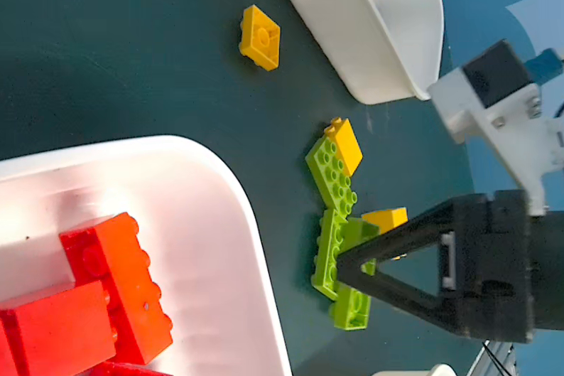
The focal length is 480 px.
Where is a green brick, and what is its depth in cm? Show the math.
Pixel: (325, 165)
Opposite edges: (316, 142), (347, 217)
Span in pixels = sqrt((347 - 316)^2 + (217 - 142)^2) = 81 px
Real span ≈ 6.5 cm
Depth = focal length * real span / span in pixels = 480 * 6.5 / 81 = 38.5 cm
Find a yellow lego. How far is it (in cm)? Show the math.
Pixel: (259, 46)
Opposite edges: (258, 65), (261, 12)
Span in pixels = sqrt((261 - 258)^2 + (65 - 12)^2) = 53 px
Real span ≈ 3.7 cm
Depth = focal length * real span / span in pixels = 480 * 3.7 / 53 = 33.5 cm
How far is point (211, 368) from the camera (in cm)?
26.1
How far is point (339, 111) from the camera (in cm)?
43.7
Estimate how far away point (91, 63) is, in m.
0.246
